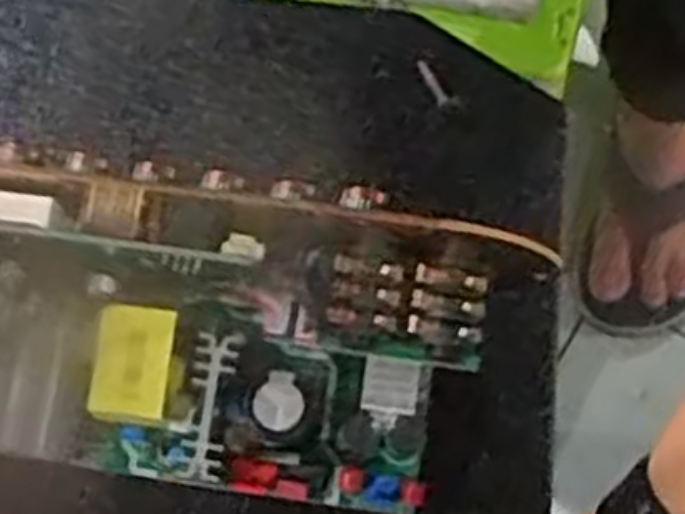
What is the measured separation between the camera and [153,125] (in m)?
0.360

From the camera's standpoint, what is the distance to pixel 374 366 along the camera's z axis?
309 millimetres

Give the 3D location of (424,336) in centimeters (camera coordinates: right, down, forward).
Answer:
(2.0, 2.0, 28.7)

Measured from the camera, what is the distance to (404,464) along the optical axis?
318 mm

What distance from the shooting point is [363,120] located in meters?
0.360

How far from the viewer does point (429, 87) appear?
0.364 meters

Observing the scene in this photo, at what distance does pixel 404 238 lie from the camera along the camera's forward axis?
0.957 ft

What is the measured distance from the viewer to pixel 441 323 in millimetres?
289

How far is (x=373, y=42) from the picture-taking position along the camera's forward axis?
370 mm

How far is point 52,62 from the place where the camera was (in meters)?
0.368

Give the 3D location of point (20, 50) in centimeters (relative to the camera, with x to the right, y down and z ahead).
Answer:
(-10.2, -6.4, 37.0)

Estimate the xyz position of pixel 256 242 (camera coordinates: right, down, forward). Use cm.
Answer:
(-2.1, -0.3, 28.7)
